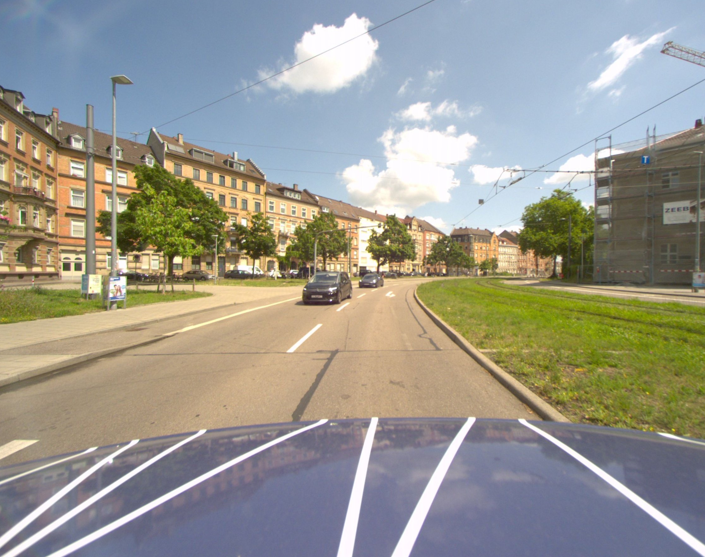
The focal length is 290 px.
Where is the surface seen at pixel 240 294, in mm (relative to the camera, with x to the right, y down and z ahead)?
(-7317, 1083, 19739)

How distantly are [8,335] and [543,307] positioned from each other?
1706 centimetres

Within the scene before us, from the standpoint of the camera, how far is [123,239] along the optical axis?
1126 inches

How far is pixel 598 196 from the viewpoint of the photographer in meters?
26.3

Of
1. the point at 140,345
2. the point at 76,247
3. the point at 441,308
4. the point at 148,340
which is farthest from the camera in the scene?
the point at 76,247

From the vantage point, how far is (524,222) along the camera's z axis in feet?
180

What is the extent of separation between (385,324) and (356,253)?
2633 inches

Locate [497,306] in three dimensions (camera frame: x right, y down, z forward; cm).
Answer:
(605, 117, 1144)

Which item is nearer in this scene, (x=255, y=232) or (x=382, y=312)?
(x=382, y=312)

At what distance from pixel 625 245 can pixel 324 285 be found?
3077 cm

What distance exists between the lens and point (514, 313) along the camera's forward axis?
938 centimetres

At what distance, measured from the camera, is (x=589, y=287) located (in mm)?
24354

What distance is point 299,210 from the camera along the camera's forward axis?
201 ft

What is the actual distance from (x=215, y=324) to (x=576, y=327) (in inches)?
431

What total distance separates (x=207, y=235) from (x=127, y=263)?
62.4 feet

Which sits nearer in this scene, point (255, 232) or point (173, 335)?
point (173, 335)

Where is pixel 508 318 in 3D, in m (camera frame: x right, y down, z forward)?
(5.01, 1.28, 8.81)

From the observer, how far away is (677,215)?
886 inches

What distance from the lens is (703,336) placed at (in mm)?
6030

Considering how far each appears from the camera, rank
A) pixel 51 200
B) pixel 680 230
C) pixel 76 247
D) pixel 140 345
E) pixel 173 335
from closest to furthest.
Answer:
pixel 140 345 < pixel 173 335 < pixel 680 230 < pixel 51 200 < pixel 76 247

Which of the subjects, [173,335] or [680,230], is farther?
[680,230]

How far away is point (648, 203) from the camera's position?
935 inches

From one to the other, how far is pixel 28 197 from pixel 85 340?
1344 inches
